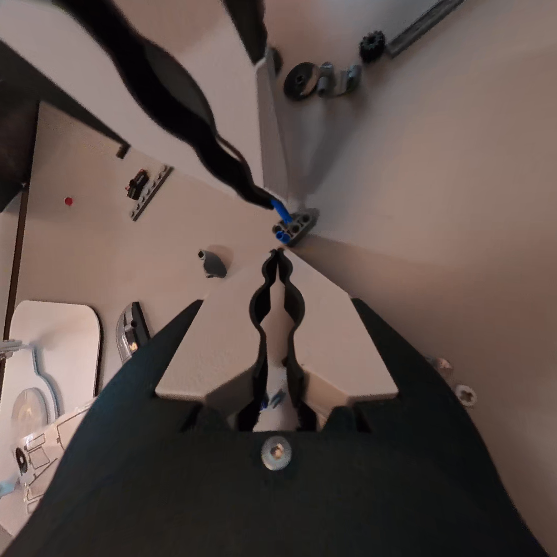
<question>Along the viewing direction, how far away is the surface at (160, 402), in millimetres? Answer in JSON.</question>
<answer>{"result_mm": 62}</answer>
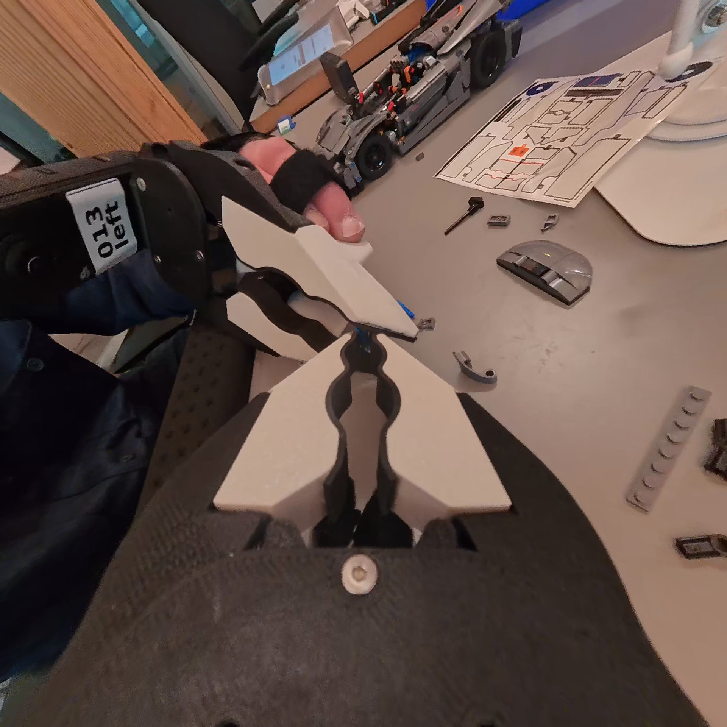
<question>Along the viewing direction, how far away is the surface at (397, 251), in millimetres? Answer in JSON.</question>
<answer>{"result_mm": 298}</answer>
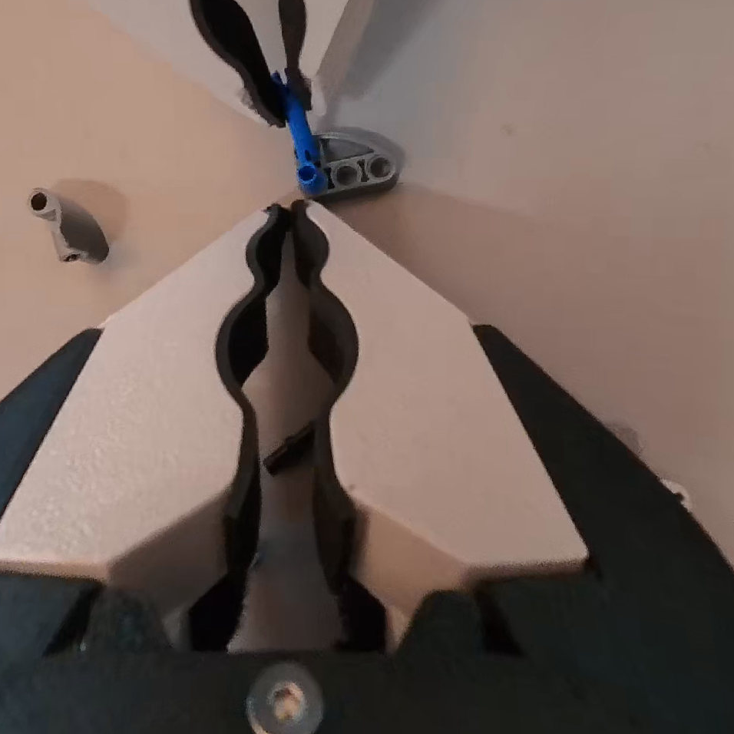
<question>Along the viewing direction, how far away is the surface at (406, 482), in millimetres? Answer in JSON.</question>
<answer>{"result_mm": 75}</answer>
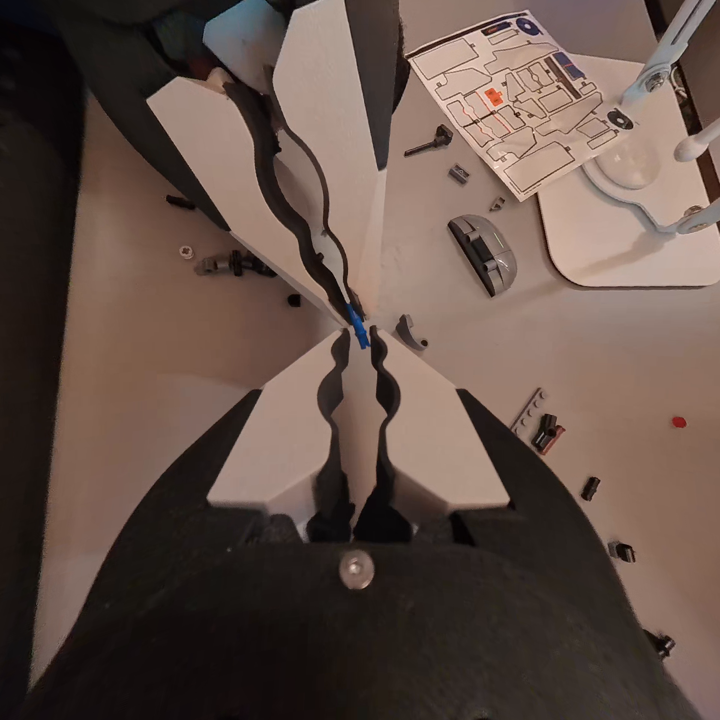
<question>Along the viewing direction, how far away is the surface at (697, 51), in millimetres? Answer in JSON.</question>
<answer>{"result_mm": 313}</answer>
